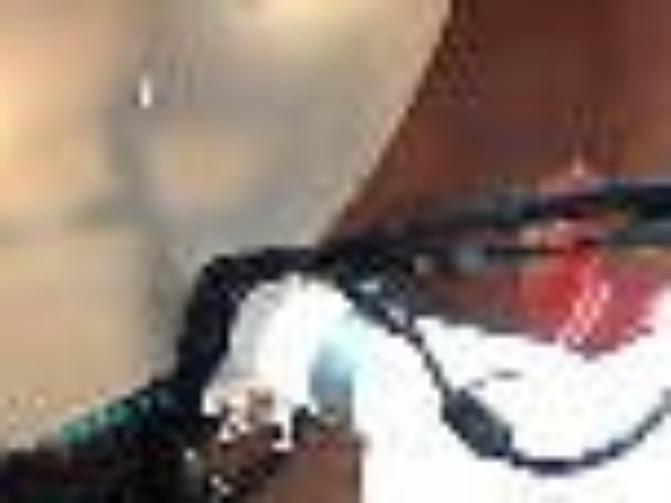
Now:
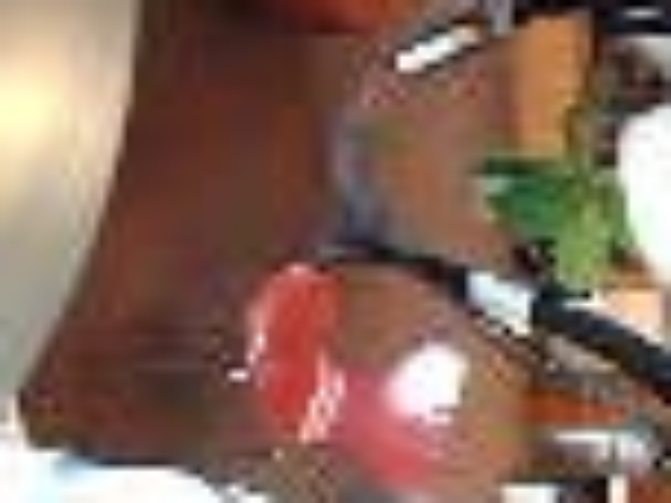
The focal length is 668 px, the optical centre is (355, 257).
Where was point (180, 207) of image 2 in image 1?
[468, 93]
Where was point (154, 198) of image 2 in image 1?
[443, 81]
